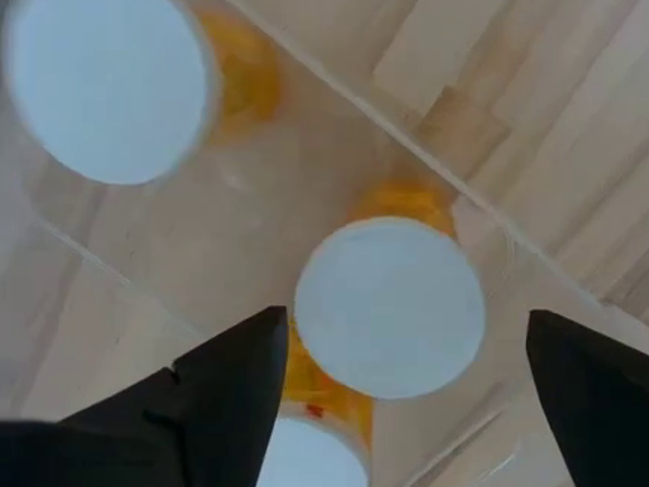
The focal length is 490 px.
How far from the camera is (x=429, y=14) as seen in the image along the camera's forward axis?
5.94 inches

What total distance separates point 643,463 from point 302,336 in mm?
74

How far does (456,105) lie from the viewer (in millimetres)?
158

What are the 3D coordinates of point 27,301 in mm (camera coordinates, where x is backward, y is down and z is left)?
(-223, 26, 128)

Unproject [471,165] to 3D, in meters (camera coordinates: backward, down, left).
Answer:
(-0.164, -0.027, -0.051)

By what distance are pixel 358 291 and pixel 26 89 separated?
84 mm

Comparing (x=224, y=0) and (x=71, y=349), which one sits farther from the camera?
(x=71, y=349)

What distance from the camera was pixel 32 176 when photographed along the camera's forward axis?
0.20m

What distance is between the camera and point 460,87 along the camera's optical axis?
0.16 m

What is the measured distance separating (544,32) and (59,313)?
221 mm

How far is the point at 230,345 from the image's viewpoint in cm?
8.5

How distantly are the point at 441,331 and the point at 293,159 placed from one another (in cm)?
9.1

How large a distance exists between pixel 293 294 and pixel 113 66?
0.11 meters

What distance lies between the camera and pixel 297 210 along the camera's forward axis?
0.18 meters

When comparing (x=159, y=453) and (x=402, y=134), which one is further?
(x=402, y=134)

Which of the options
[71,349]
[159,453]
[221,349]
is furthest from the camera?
[71,349]

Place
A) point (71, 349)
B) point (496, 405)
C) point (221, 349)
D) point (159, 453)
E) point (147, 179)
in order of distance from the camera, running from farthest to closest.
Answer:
point (71, 349), point (496, 405), point (147, 179), point (221, 349), point (159, 453)

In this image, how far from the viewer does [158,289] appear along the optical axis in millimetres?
207

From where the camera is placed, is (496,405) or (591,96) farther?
(496,405)

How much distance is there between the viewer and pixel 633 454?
0.07 metres

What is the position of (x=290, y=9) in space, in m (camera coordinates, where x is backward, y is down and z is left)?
(-0.159, -0.075, 0.011)

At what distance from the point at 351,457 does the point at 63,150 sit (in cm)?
10.2

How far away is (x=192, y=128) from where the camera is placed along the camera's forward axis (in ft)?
0.35
